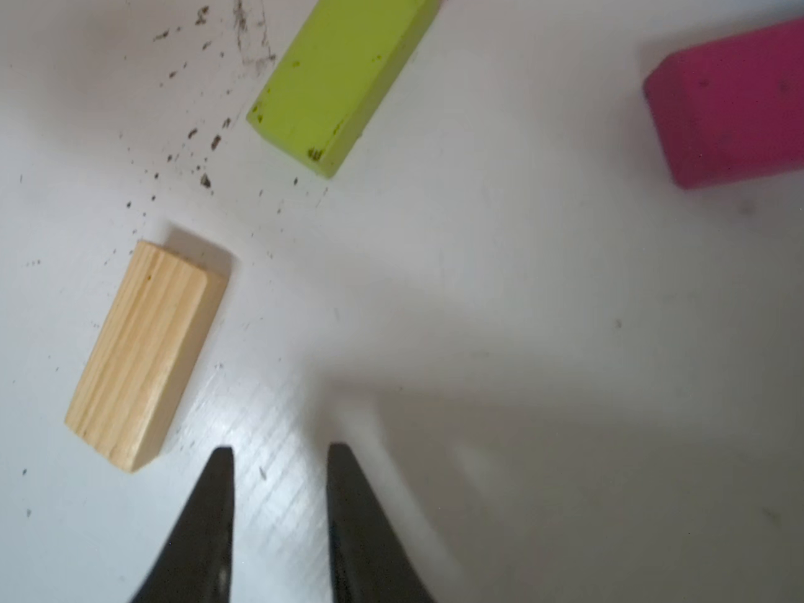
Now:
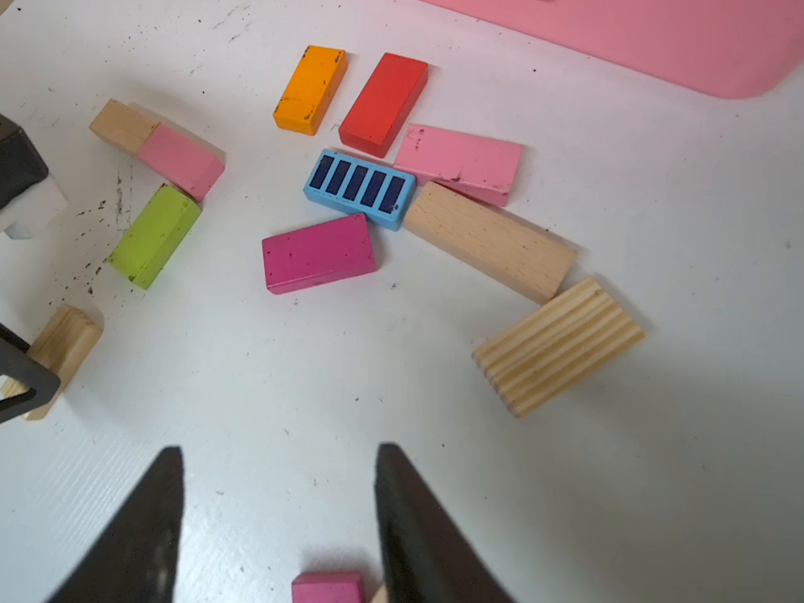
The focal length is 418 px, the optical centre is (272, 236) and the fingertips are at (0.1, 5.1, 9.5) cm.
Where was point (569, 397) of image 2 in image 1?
out of view
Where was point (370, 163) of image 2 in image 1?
out of view
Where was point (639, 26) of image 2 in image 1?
out of view
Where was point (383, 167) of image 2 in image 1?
out of view
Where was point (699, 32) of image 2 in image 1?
out of view
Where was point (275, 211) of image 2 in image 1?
out of view
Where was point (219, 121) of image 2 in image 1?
out of view
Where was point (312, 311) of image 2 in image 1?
[788, 220]
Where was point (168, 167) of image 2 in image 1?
out of view
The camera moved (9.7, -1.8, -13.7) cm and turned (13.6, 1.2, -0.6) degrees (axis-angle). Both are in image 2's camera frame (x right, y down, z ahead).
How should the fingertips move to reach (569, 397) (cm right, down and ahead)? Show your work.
Same point in image 1: out of view, so can't triangulate
Depth by eye ≈ 18.4 cm
Right of the camera ≈ 13.1 cm
Down from the camera ≈ 6.6 cm
From the fingertips = (right, down, depth) − fingertips = (13.1, 6.6, 18.4) − (0.1, 5.1, 9.5) = (13.0, 1.5, 8.9) cm
Would the fingertips close on that exact spot? no
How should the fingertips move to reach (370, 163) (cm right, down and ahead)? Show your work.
Same point in image 1: out of view, so can't triangulate
Depth by eye ≈ 24.2 cm
Right of the camera ≈ 5.7 cm
Down from the camera ≈ -4.0 cm
From the fingertips = (right, down, depth) − fingertips = (5.7, -4.0, 24.2) − (0.1, 5.1, 9.5) = (5.6, -9.1, 14.7) cm
Would the fingertips close on that exact spot? no
